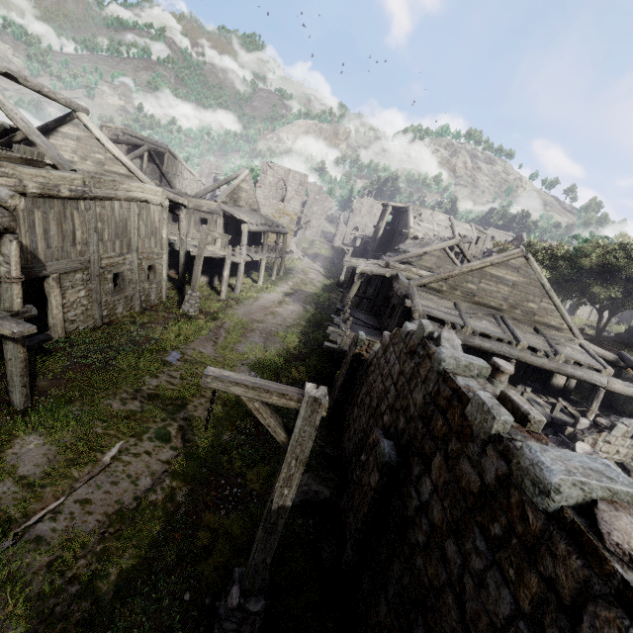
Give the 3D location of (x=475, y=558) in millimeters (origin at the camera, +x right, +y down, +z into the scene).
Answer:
(1633, 2488, 3256)

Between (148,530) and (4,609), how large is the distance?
81.6 inches

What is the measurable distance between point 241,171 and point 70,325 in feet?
61.3

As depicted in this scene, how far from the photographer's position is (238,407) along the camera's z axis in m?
10.7

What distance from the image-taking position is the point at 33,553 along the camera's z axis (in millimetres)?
5410

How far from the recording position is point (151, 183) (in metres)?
15.5

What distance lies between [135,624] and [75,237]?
11.5 m

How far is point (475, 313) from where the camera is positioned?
1457 centimetres

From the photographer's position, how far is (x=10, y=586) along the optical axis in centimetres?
475

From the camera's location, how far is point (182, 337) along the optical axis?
1409 cm

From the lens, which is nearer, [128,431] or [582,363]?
[128,431]

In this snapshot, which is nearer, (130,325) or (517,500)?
(517,500)

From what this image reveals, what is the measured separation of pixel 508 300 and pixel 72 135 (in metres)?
22.6

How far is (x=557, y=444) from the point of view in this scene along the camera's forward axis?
39.6 ft

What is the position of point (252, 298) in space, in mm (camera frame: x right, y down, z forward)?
(-4693, -1346, 23281)

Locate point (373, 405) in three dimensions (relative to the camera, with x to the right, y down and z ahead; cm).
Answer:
(145, 226, 808)

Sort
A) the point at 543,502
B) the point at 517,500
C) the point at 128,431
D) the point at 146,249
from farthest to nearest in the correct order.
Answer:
1. the point at 146,249
2. the point at 128,431
3. the point at 517,500
4. the point at 543,502

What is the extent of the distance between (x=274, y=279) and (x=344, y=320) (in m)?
16.8

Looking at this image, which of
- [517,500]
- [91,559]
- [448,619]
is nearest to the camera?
[517,500]

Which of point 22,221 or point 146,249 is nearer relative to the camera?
point 22,221

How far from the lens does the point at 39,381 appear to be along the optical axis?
9.35 meters

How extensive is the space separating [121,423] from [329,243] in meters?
62.1

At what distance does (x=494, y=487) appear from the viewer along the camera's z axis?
3225 mm
